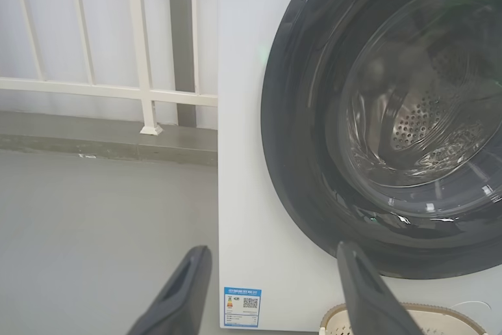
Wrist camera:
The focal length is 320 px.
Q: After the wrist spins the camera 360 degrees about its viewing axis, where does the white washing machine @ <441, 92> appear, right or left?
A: Right.
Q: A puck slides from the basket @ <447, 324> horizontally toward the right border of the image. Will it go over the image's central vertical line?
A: No.
